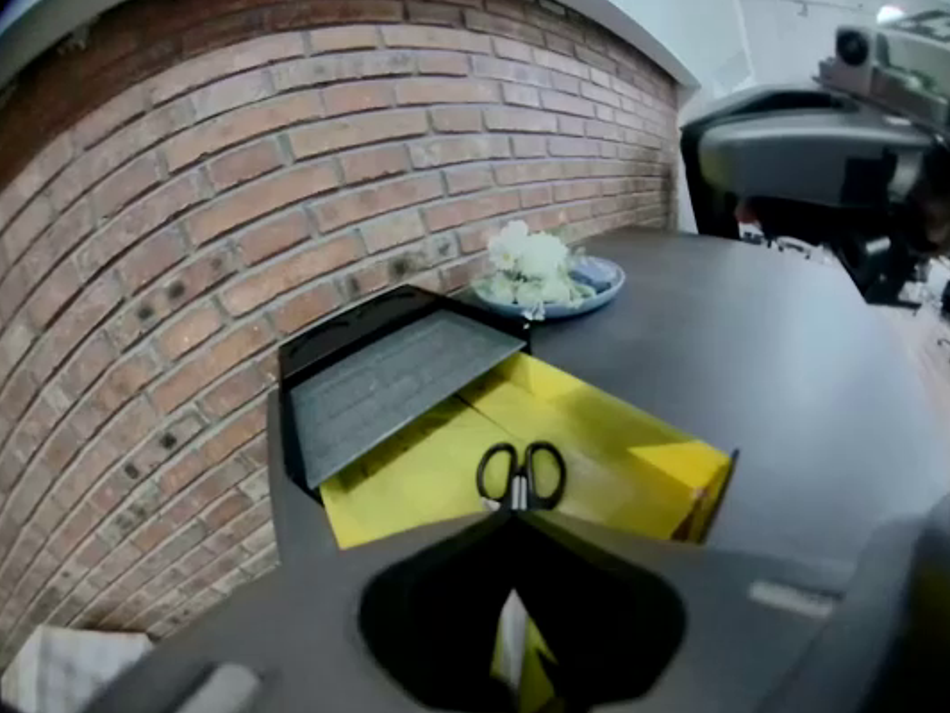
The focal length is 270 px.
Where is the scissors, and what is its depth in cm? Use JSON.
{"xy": [522, 495], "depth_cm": 17.8}
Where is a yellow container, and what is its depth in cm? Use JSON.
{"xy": [641, 476], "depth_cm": 17.8}
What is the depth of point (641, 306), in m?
0.375
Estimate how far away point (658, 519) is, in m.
0.152
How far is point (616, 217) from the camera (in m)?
0.837
